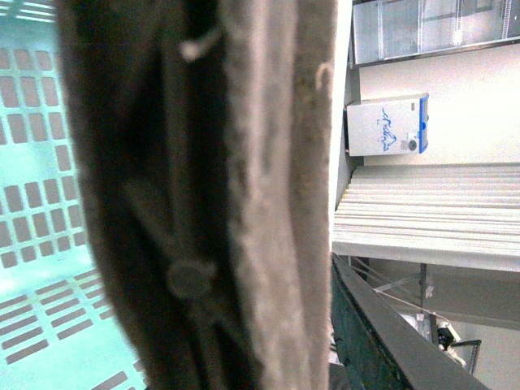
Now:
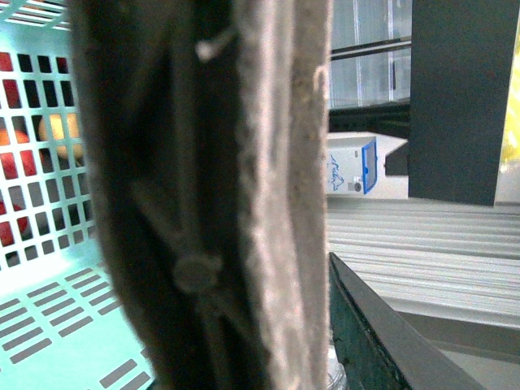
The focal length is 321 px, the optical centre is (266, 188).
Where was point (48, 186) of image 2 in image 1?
[46, 187]
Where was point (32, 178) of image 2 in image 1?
[29, 178]
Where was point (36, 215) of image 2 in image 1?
[34, 216]
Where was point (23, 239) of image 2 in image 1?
[19, 240]
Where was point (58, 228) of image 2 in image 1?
[56, 230]
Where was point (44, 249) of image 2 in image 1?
[42, 250]
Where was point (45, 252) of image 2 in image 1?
[43, 254]
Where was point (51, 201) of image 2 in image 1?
[50, 202]
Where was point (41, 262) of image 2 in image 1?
[39, 260]
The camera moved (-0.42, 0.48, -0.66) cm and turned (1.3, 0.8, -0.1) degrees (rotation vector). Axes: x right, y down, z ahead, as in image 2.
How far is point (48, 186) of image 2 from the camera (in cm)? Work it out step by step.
In image 1: (46, 187)
Lens distortion: too large to triangulate
Estimated depth ~ 27.8 cm
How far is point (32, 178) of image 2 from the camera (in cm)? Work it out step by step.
In image 1: (29, 178)
Lens distortion: too large to triangulate
Estimated depth ~ 26.7 cm
